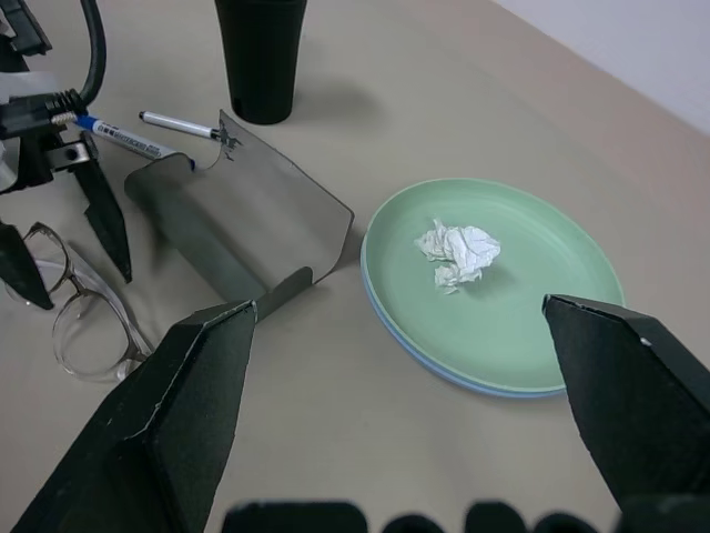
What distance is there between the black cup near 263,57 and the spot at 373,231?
18.3 cm
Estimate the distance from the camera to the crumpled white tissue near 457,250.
31.3 cm
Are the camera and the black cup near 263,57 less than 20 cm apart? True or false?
false
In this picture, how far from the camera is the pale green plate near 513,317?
31.5 cm
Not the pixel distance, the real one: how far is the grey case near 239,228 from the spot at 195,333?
26.2 cm
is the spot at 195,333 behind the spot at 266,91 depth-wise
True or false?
false
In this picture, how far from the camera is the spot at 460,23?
63.6 cm
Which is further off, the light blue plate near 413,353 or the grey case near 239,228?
the grey case
